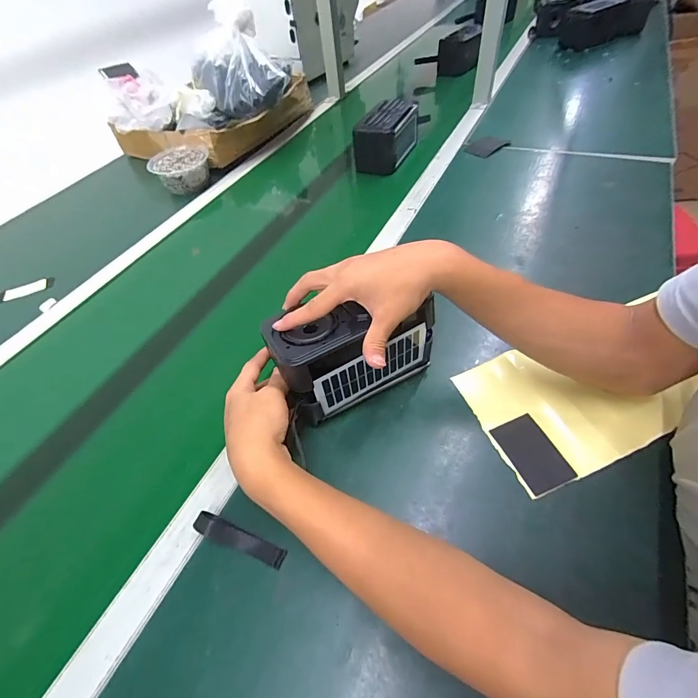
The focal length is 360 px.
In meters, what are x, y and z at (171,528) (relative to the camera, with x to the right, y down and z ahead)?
(-0.178, 0.180, 0.358)

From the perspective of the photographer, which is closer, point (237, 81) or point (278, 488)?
point (278, 488)

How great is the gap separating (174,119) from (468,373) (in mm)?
1015

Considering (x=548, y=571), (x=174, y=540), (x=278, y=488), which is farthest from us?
(x=174, y=540)

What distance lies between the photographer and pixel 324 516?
0.265m

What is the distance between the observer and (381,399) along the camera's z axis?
427 millimetres

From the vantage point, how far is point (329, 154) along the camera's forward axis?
127.9cm

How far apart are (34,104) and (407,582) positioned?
7.999ft

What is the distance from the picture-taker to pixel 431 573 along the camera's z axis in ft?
0.820

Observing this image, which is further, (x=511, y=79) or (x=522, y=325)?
(x=511, y=79)

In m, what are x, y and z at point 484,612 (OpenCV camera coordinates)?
(0.088, 0.170, 0.231)

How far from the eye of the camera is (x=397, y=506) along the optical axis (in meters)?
0.355

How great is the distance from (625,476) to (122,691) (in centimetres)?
47.5

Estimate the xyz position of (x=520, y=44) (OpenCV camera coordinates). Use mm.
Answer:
(564, -1003, 1179)

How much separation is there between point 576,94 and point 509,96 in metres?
0.169

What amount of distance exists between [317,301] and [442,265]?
0.392ft

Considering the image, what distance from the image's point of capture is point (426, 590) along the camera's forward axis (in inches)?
9.45

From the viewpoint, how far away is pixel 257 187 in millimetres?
907

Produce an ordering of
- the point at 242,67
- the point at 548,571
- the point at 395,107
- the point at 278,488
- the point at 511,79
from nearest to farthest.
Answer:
the point at 278,488 < the point at 548,571 < the point at 395,107 < the point at 242,67 < the point at 511,79

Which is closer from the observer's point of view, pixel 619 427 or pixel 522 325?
pixel 522 325

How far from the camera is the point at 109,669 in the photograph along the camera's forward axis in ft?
0.963

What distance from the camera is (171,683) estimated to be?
290 millimetres

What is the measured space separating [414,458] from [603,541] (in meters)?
0.177
